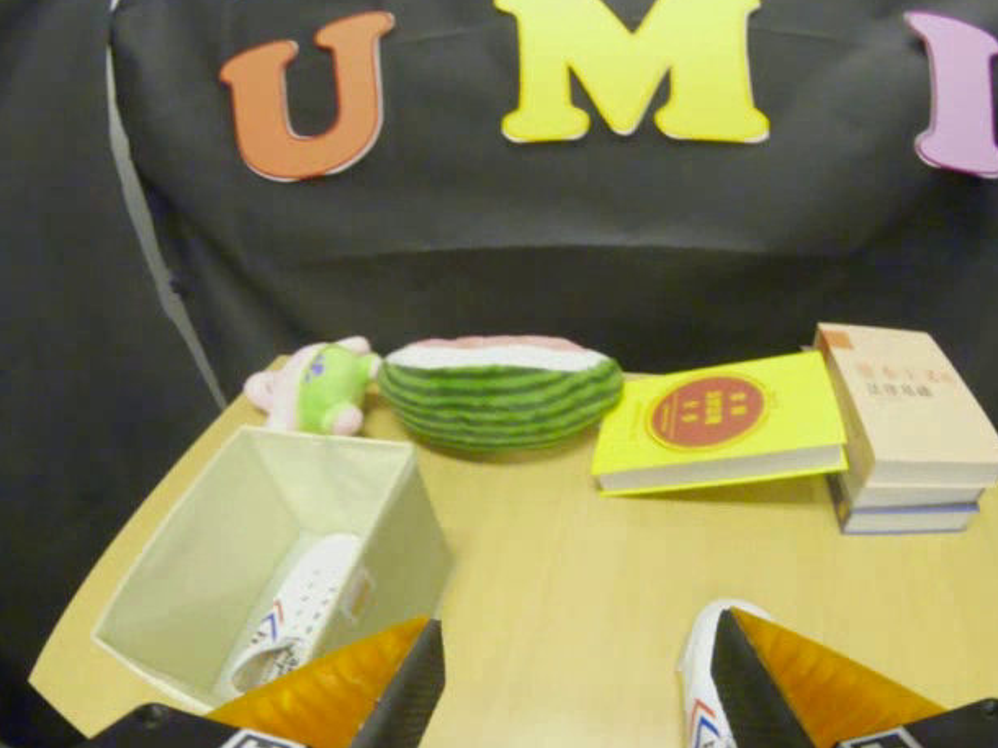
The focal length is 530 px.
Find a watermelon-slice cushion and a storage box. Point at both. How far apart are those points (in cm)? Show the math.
Watermelon-slice cushion: at (499, 392), depth ≈ 54.9 cm
Storage box: at (202, 539), depth ≈ 37.4 cm
Difference across the image ≈ 30.2 cm
Depth difference = 54.9 − 37.4 = 17.5 cm
Straight-line distance = √(difference across the image² + depth difference²) = √(30.2² + 17.5²) = 34.9 cm
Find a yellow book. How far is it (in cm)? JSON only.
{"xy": [723, 423], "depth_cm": 54.4}
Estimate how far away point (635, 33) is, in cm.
49.4
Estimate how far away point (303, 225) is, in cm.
72.8
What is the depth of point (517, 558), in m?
0.50
